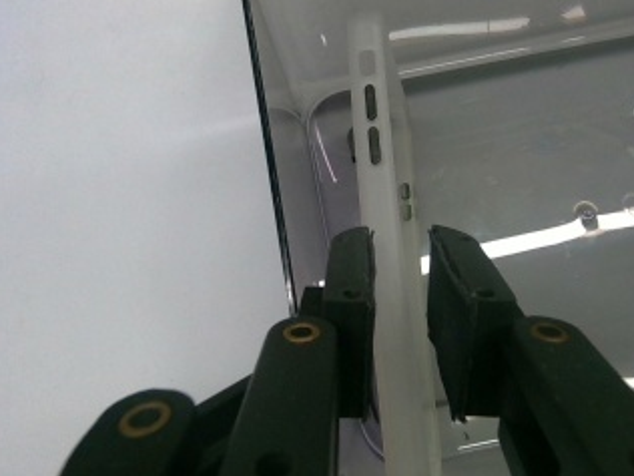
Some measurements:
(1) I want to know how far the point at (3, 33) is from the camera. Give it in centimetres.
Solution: 24.0
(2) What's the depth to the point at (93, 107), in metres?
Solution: 0.223
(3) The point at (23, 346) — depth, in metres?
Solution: 0.199
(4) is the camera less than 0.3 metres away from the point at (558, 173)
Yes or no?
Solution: yes
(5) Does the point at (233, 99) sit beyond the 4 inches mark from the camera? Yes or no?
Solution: yes
